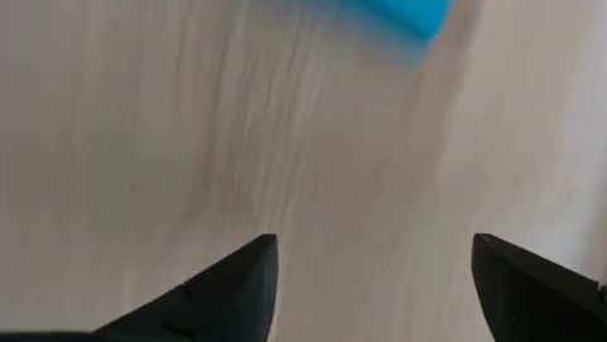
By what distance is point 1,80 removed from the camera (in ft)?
0.341

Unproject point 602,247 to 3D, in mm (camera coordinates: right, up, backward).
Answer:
(145, -37, -187)

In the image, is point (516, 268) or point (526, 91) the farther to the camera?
point (526, 91)

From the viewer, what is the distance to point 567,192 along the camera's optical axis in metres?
0.172

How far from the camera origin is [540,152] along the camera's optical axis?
0.531 feet

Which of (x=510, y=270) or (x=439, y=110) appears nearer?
(x=510, y=270)

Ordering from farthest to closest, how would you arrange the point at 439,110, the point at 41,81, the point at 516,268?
the point at 439,110
the point at 41,81
the point at 516,268

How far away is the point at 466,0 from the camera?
13.6 centimetres

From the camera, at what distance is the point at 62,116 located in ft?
0.359

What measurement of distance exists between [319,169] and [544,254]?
0.118 m

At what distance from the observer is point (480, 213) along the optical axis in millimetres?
159

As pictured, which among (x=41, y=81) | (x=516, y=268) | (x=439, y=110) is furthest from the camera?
(x=439, y=110)

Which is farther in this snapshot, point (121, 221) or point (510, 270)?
point (121, 221)

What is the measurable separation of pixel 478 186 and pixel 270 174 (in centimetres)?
8.3

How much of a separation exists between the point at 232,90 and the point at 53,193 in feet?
0.179

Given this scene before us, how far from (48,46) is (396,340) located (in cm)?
15.0

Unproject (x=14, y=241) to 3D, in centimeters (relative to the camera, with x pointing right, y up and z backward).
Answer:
(-7.5, -1.9, -11.3)

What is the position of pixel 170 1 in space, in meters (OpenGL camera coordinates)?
(-0.034, 0.044, -0.111)

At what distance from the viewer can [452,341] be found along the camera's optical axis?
171 millimetres

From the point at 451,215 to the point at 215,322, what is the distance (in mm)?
114

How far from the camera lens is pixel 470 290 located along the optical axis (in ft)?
0.549

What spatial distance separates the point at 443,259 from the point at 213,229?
3.55 inches

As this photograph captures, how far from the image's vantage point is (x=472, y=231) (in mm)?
160
